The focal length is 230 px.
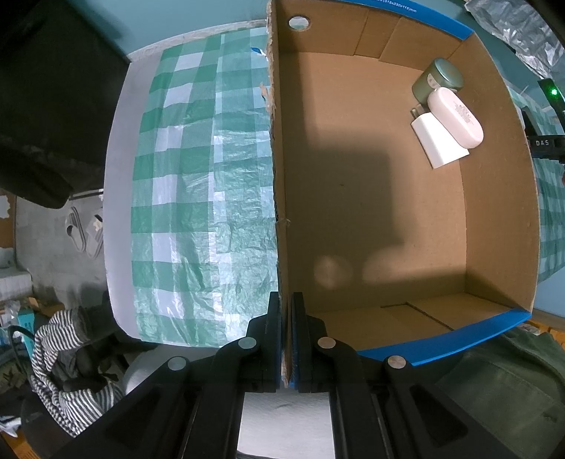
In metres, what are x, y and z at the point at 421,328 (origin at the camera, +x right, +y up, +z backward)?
(0.112, -0.079, -0.145)

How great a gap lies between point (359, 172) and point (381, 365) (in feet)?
0.594

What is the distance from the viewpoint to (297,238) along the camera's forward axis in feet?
0.682

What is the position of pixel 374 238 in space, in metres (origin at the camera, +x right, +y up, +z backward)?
(0.089, -0.008, -0.207)

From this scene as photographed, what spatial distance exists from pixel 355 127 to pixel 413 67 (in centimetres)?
15.1

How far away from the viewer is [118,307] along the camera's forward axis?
21.1cm

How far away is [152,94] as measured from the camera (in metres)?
0.217

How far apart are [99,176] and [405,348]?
0.903 metres

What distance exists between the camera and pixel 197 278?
0.694 feet

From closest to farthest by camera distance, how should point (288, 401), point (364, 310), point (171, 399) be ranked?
1. point (171, 399)
2. point (364, 310)
3. point (288, 401)

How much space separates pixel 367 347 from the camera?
0.438 ft

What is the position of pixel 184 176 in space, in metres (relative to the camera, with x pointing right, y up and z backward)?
(-0.101, 0.056, -0.214)

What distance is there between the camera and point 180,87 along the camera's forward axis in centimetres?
21.6

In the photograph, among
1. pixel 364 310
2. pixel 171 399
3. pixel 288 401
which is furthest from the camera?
pixel 288 401

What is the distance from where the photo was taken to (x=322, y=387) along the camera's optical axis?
6.3 centimetres

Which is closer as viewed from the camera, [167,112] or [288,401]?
[167,112]

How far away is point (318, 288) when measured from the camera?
207 millimetres

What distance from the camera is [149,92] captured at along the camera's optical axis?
8.54 inches

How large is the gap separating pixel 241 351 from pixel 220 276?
14.6 centimetres

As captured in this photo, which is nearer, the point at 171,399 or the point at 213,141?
the point at 171,399

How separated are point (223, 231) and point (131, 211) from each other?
11.4 cm

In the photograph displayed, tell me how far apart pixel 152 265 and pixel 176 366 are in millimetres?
183
